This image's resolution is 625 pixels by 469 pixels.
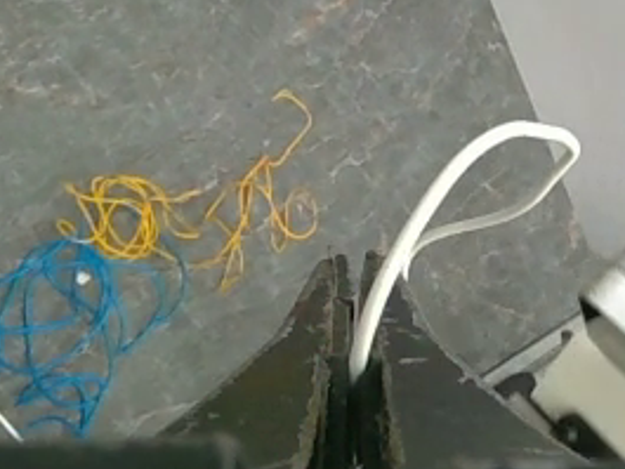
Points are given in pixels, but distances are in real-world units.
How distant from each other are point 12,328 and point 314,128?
0.25m

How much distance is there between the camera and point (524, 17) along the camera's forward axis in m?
0.82

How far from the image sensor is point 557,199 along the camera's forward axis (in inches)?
30.70

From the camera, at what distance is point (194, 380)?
0.50m

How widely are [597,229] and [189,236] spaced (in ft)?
1.46

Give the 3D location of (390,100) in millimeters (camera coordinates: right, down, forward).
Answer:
(57, -99, 668)

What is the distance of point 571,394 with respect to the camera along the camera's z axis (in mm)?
214

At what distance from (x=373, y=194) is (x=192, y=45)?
0.525ft

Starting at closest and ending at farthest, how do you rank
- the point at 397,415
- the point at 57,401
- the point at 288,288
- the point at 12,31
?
the point at 397,415 < the point at 57,401 < the point at 12,31 < the point at 288,288

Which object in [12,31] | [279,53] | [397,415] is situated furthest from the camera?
[279,53]

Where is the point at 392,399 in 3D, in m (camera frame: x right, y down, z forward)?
(0.008, 0.016, 0.092)

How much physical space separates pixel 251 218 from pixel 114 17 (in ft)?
0.46

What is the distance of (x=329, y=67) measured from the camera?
2.080ft

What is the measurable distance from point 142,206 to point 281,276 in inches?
3.86

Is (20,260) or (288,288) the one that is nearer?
(20,260)

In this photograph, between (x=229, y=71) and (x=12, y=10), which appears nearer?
(x=12, y=10)

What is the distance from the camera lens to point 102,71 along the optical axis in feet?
1.69

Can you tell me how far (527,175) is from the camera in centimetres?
76.0

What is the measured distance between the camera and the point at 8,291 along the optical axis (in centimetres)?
44.7

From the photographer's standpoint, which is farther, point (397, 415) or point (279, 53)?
point (279, 53)

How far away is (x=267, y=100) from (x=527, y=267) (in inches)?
10.37

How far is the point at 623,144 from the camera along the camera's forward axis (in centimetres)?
78.9

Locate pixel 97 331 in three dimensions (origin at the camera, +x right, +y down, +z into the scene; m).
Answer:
(-0.106, 0.047, 0.472)
